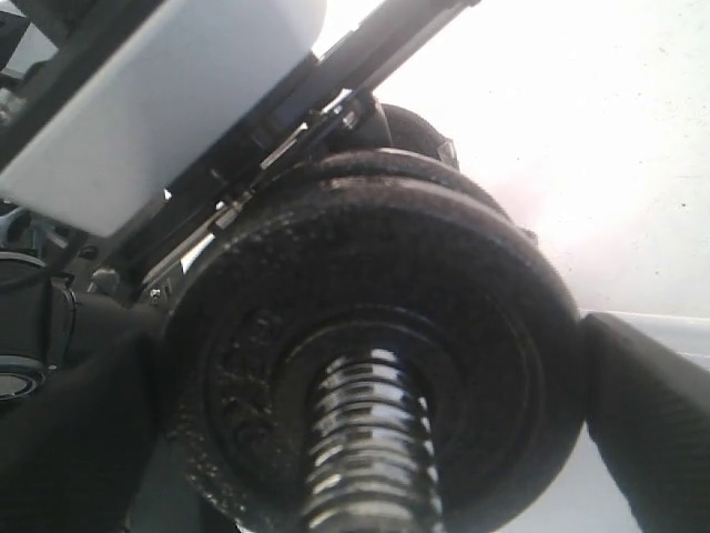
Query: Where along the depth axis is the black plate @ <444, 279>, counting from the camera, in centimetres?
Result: 9.3
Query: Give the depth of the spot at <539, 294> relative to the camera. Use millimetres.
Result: 94
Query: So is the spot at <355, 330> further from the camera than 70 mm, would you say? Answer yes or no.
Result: Yes
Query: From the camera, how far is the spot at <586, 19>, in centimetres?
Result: 35.4
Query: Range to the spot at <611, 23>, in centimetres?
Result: 34.0
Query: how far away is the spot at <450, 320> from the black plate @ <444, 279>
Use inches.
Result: 0.3
